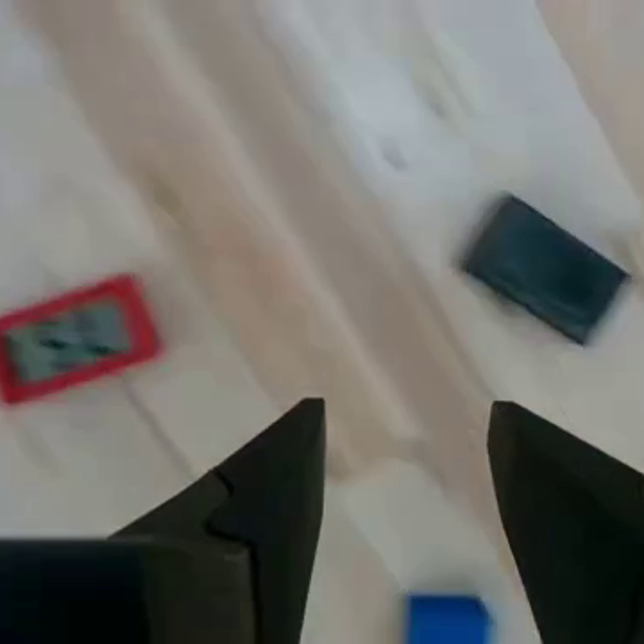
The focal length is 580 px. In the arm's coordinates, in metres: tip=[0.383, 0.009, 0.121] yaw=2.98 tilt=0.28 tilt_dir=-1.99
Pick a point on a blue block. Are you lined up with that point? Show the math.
Blue block: at (448, 618)
Where the gripper would land: (358, 342)
Error right in the image ≈ 0.038 m
Error up in the image ≈ -0.116 m
Image right, in the arm's axes = (cos(yaw), sin(yaw)) = (cos(2.98), sin(2.98)) = (-0.987, 0.161)
Image up, in the arm's axes = (-sin(yaw), cos(yaw)) = (-0.161, -0.987)
Move = error right · image right + error up · image up = 0.038 · (-0.987, 0.161) + (-0.116) · (-0.161, -0.987) = (-0.019, 0.121) m
New position = tip + move = (0.383, 0.009) + (-0.019, 0.121) = (0.364, 0.130) m
Length of the move = √((-0.019)² + 0.121²) = 0.122 m
Lined up (within 0.02 m)? 0.122 ≥ 0.02, so no
